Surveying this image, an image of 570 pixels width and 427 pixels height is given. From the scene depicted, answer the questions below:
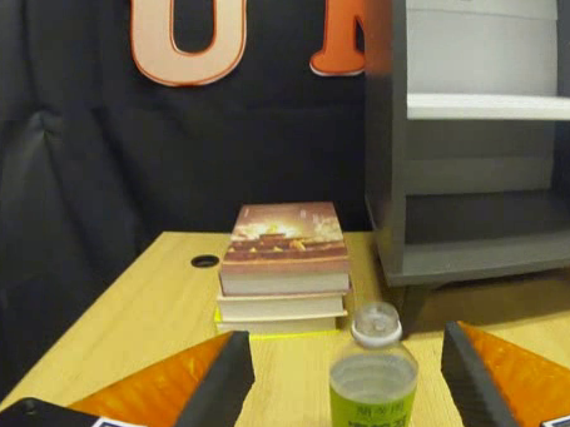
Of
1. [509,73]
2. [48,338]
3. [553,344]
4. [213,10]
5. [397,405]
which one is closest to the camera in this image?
[397,405]

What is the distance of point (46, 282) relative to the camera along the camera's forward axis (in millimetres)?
886

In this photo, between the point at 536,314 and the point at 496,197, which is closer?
the point at 536,314

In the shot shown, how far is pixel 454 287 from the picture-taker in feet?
1.945

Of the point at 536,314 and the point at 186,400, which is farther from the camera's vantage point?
the point at 536,314

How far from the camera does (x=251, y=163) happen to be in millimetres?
865

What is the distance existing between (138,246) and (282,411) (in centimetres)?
79.3

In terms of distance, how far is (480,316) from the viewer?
1.682ft

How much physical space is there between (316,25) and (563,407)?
826 mm

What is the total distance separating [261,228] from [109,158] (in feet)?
1.919

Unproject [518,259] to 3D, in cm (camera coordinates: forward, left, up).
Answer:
(41.5, -27.1, -7.2)

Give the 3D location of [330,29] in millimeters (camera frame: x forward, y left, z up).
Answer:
(709, -82, 411)

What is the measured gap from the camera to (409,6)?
54.7 cm

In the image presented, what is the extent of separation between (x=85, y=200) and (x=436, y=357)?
2.936ft

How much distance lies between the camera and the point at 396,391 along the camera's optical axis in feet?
0.746

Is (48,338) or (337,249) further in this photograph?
(48,338)

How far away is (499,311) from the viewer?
51.4 cm

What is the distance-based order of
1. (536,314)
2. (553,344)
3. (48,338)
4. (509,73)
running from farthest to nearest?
(48,338) → (509,73) → (536,314) → (553,344)

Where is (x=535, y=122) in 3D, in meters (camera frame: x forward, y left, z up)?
(0.584, -0.437, 0.171)

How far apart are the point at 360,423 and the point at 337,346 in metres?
0.269

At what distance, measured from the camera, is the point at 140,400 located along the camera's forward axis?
10.5 centimetres

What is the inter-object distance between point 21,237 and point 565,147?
1164 mm

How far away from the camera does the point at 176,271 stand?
725mm
